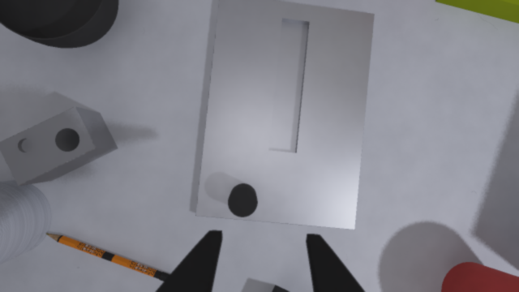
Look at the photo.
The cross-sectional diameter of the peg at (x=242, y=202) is 26 millimeters.
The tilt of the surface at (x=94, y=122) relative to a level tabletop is 90 deg.
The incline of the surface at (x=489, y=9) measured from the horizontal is 90 deg.
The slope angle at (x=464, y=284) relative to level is 81 deg.
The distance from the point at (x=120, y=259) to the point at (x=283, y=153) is 185 millimeters.
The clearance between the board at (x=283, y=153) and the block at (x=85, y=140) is 83 millimeters.
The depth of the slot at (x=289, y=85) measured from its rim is 6 millimeters.
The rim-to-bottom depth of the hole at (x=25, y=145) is 3 millimeters.
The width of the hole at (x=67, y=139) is 20 millimeters.
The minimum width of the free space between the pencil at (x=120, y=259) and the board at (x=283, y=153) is 63 millimeters.
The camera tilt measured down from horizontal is 87 deg.
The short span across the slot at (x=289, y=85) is 28 millimeters.
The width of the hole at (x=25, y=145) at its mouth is 12 millimeters.
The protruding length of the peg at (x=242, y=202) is 24 millimeters.
